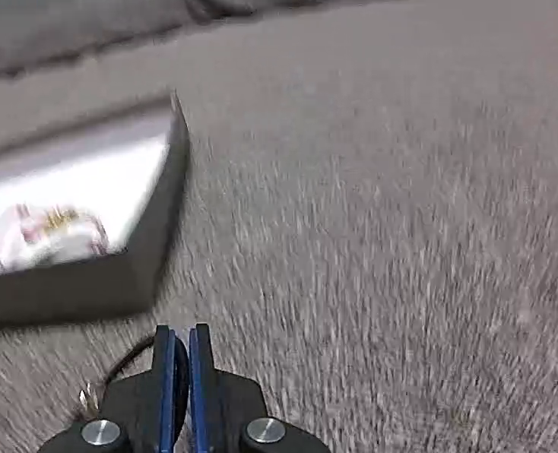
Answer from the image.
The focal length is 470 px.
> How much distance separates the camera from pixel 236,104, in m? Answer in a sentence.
In this image, the depth of pixel 236,104 is roughly 0.388m.
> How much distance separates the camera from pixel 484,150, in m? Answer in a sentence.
In this image, the depth of pixel 484,150 is roughly 0.249m.
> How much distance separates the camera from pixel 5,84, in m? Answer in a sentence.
In this image, the depth of pixel 5,84 is roughly 0.730m.
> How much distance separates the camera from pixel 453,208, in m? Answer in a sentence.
In this image, the depth of pixel 453,208 is roughly 0.212m.
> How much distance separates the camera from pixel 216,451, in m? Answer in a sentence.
In this image, the depth of pixel 216,451 is roughly 0.076m.
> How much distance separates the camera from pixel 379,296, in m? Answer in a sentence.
In this image, the depth of pixel 379,296 is roughly 0.177m.
